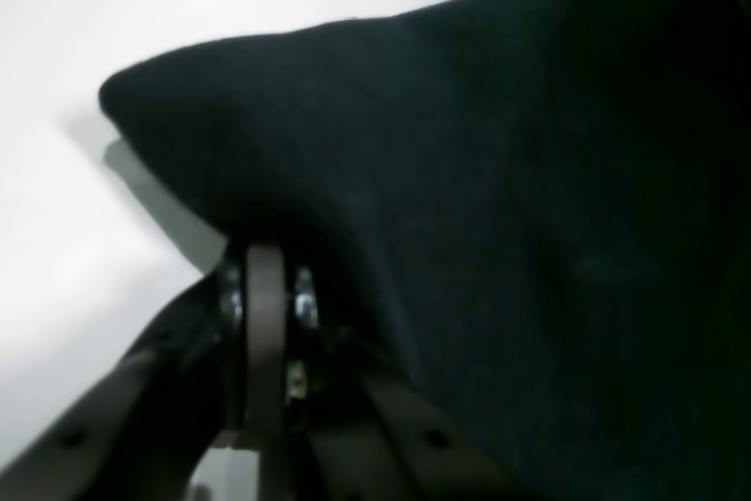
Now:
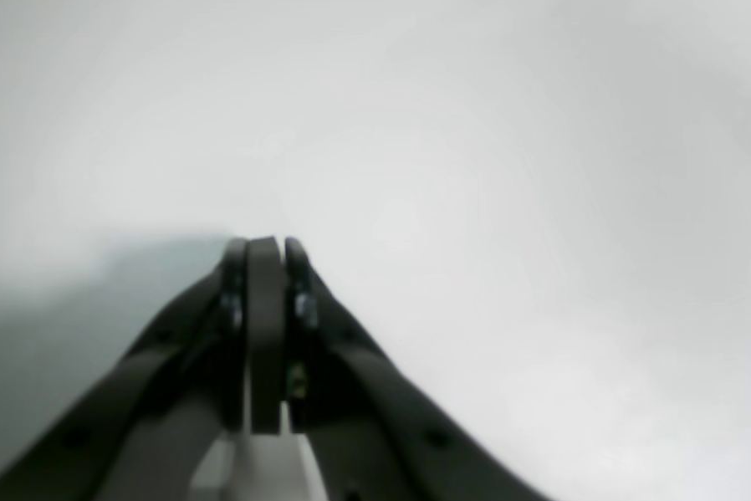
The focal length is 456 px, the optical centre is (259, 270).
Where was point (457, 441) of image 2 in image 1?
on the gripper
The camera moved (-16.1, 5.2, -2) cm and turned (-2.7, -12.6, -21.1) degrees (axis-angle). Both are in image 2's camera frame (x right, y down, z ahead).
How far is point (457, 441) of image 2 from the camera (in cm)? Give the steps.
In image 1: it moves with the camera, so can't triangulate
Estimated depth ≈ 6.2 cm
